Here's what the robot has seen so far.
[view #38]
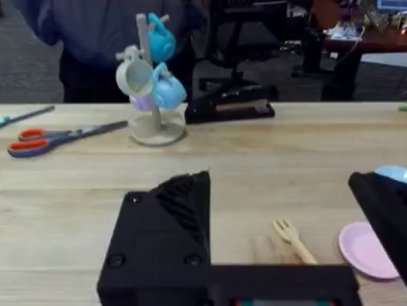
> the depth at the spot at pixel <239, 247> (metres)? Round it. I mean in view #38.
0.39 metres
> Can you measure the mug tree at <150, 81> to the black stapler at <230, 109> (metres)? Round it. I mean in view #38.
0.19 metres
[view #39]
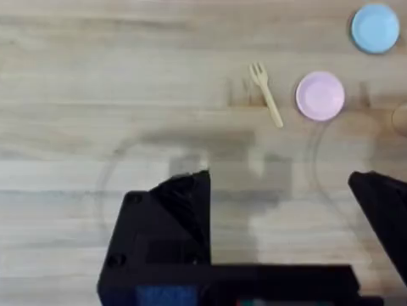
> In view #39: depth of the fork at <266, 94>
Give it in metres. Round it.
0.50 metres
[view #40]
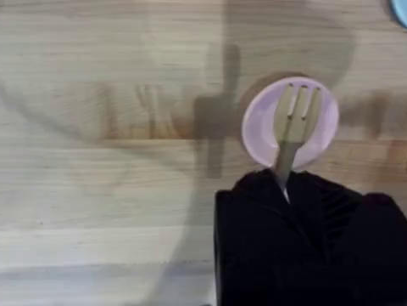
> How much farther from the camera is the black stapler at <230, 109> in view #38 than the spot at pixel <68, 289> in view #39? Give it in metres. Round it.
0.13 metres
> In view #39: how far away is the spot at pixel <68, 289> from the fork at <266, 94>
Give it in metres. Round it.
0.44 metres
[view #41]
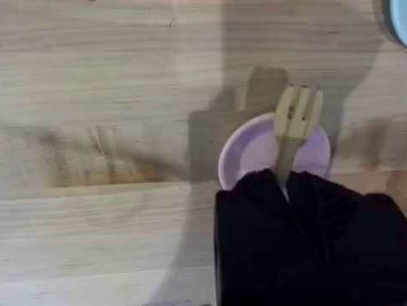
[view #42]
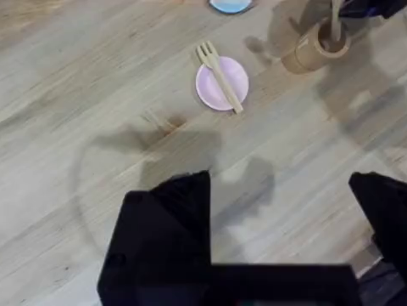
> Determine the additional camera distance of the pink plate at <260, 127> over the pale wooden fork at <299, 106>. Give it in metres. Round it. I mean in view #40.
0.06 metres
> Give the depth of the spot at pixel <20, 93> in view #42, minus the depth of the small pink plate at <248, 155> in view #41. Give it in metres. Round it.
0.21 metres
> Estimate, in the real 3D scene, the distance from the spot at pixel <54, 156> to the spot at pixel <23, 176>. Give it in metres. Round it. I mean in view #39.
0.06 metres
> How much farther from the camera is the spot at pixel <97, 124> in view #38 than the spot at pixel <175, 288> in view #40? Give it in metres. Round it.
0.28 metres
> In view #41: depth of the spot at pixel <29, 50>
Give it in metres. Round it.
0.17 metres
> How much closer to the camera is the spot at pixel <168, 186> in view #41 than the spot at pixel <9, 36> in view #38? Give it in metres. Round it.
3.38 metres
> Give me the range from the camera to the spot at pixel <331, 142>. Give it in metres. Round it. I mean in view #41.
0.22 metres
